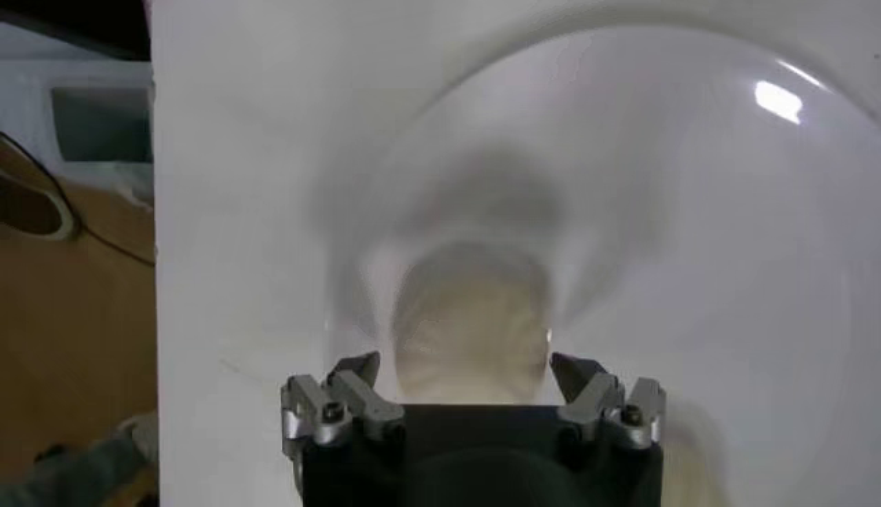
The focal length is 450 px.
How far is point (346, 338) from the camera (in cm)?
24.5
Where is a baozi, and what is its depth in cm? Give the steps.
Pixel: (468, 324)
Endpoints: (393, 322), (548, 324)
Size in the image = √((548 − 393)² + (324 − 322)²) = 155 px
Actual size ≈ 8.3 cm
Distance from the camera = focal length × actual size ÷ size in the image = 450 × 8.3 ÷ 155 = 24.1 cm
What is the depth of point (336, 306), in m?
0.244
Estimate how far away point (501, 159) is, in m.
0.233
